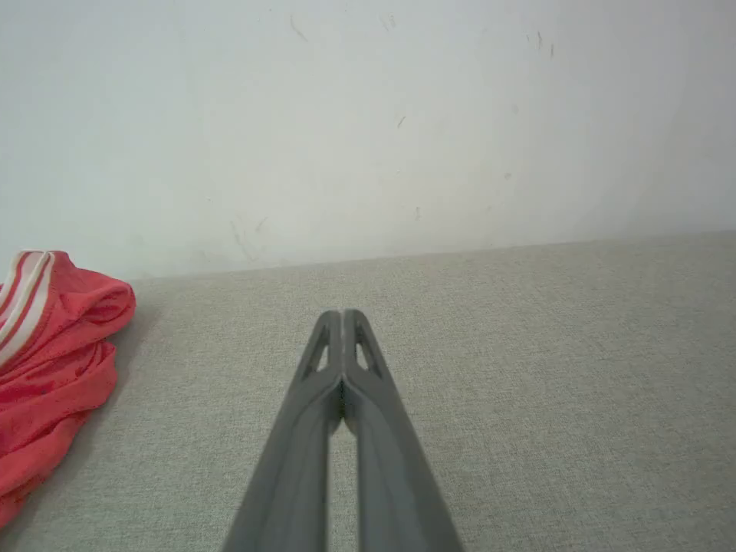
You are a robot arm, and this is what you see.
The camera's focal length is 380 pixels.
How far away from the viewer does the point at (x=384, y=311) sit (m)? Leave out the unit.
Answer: 0.334
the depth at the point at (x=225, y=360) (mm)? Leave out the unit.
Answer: 289
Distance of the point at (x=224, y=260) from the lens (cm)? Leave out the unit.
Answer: 55.5
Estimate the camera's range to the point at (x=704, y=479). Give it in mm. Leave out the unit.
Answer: 206
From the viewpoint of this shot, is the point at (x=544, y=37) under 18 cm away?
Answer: Nope
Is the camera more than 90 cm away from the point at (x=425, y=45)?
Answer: Nope
